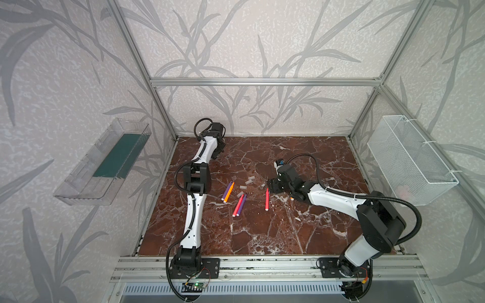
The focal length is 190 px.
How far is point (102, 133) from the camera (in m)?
0.694
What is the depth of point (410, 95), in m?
0.824
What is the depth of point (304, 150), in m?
1.173
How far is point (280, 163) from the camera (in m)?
0.812
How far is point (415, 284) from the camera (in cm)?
72.4
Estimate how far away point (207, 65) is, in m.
0.921
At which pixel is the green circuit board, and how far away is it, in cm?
(200, 285), 71.1 cm
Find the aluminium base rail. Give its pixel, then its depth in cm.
(128, 268), 76.6 cm
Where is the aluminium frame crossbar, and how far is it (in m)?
(370, 82), 0.969 m
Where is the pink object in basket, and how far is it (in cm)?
(405, 195), 73.6 cm
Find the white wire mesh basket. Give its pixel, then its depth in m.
(418, 172), 0.625 m
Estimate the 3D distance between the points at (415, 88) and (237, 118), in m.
0.884
